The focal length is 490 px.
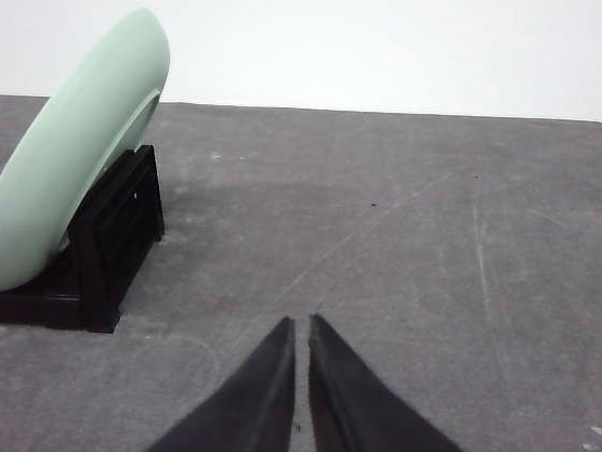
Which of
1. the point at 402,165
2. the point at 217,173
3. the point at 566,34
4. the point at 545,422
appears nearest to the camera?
the point at 545,422

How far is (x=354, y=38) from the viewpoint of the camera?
65.7cm

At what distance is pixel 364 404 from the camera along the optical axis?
0.270 ft

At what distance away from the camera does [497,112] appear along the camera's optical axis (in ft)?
2.300

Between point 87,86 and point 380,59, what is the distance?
51.5cm

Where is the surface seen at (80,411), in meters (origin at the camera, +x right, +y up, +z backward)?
(-0.113, -0.095, -0.256)

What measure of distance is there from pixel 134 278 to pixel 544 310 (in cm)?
28.6

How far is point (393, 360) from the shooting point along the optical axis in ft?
0.957

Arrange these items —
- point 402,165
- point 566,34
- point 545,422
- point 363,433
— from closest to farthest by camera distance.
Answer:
point 363,433, point 545,422, point 402,165, point 566,34

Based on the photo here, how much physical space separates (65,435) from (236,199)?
257mm

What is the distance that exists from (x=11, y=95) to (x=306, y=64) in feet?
1.402

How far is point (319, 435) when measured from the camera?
0.103 m

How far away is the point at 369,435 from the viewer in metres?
0.074

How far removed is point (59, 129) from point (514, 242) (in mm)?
348

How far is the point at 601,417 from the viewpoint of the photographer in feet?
0.857

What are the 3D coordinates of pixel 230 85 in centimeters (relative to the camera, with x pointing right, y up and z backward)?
(-10.1, 20.0, -69.1)

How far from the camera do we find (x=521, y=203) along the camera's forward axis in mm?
471

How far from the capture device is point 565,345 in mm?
308

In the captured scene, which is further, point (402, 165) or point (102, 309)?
point (402, 165)

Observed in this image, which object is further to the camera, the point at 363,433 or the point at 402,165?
the point at 402,165

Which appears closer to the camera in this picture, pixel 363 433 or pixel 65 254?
pixel 363 433

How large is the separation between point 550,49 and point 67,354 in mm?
675

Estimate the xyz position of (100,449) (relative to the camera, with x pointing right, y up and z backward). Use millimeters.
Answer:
(-96, -107, -238)
